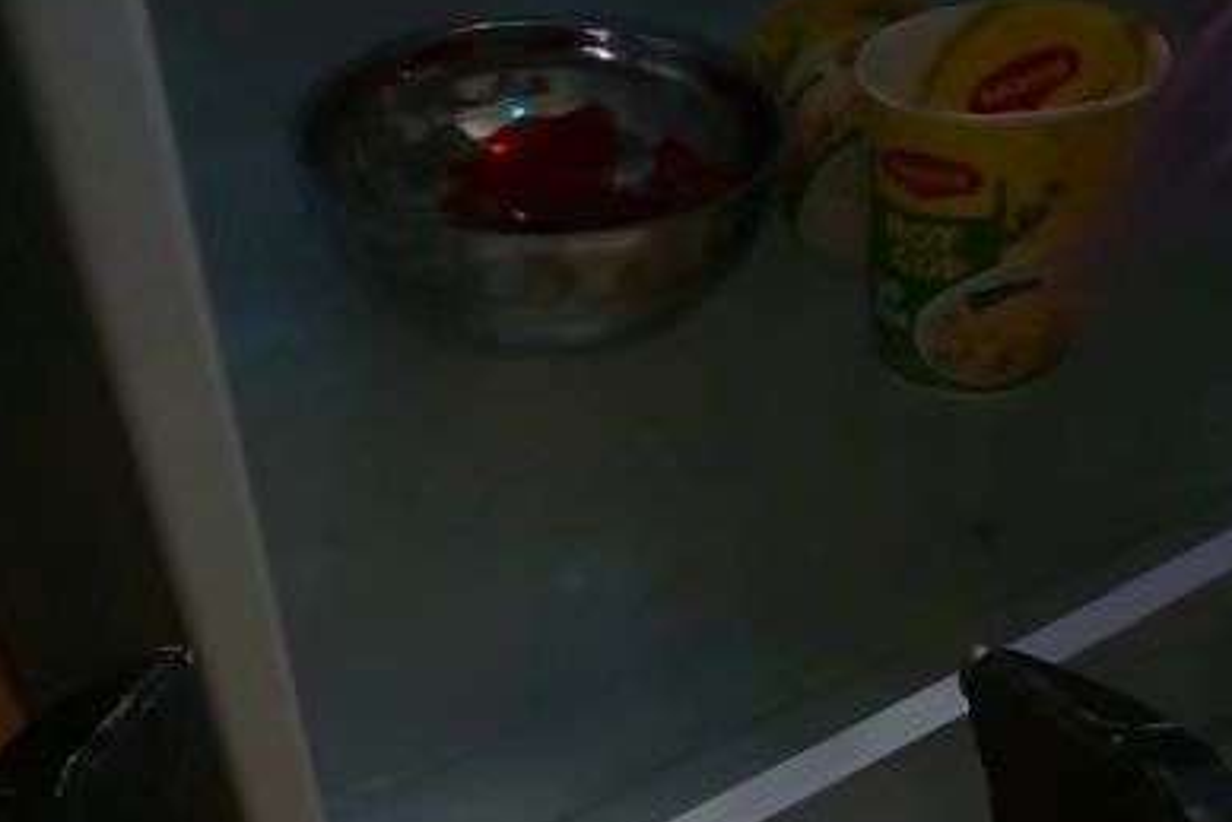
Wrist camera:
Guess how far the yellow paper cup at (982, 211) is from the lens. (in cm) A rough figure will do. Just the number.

39

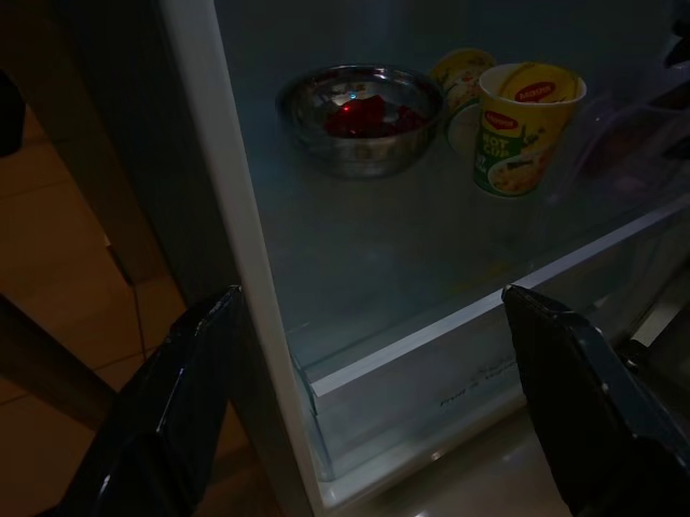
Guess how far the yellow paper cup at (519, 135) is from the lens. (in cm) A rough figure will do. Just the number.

39

